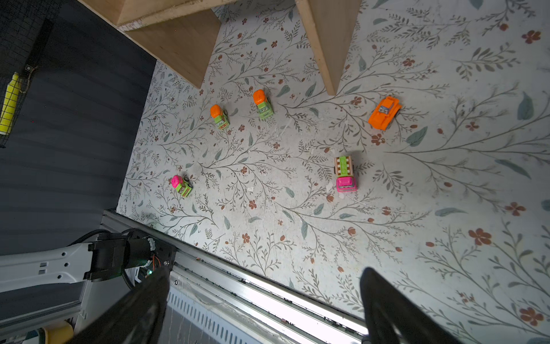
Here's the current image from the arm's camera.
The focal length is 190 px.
Q: If the gripper moves 0.12 m in the direction it points, is it still short of the pink-and-green truck at pixel (x=345, y=174), or not?
A: Yes
Q: The pink-and-green truck at pixel (x=345, y=174), left or right of the fingertips, and how much?
A: Right: 0.125 m
